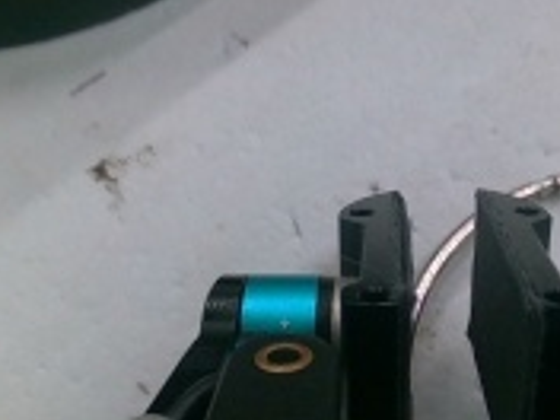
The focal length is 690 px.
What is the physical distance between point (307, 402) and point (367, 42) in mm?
105

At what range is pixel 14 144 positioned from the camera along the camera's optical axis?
0.14m

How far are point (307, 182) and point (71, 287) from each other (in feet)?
0.15

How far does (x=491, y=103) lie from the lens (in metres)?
0.14

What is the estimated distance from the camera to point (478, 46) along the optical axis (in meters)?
0.15

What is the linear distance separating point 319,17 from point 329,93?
2.2 cm

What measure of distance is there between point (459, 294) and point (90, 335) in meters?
0.06

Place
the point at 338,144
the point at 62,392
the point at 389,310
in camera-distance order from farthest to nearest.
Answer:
the point at 338,144
the point at 62,392
the point at 389,310

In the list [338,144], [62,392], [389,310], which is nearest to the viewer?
[389,310]

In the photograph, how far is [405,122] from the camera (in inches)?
5.50

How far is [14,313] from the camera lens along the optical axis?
0.414ft

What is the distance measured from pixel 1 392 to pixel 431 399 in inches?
2.78

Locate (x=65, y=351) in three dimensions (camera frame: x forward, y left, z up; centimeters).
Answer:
(12.2, 3.6, -2.4)

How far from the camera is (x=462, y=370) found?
11.3 cm

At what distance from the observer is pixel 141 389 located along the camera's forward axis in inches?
4.61

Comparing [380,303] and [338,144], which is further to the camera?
[338,144]

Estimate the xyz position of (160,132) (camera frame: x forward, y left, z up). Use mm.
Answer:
(143, 23, 15)

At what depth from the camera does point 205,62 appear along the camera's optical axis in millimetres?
152

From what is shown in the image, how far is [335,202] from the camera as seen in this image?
132 millimetres

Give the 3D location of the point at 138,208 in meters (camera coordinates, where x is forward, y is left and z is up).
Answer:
(0.135, 0.026, 0.000)

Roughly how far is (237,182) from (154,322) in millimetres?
31
